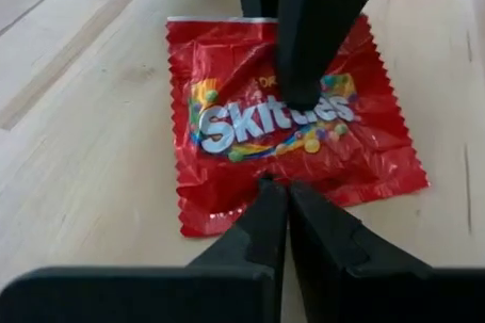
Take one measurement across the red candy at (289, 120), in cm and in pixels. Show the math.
Physical size ≈ 8.0 cm
Opposite edges: (173, 128), (399, 113)
Size in the image = sqrt((399 - 173)^2 + (128 - 113)^2) = 226 px
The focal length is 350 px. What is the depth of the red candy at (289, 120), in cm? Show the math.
Distance = focal length * physical size / size in the image = 350 * 8.0 / 226 = 12.4 cm
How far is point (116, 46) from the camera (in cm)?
15.9
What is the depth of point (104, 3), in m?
0.179
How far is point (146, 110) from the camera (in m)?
0.136
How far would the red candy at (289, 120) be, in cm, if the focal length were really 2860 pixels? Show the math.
Distance = focal length * physical size / size in the image = 2860 * 8.0 / 226 = 101.2 cm
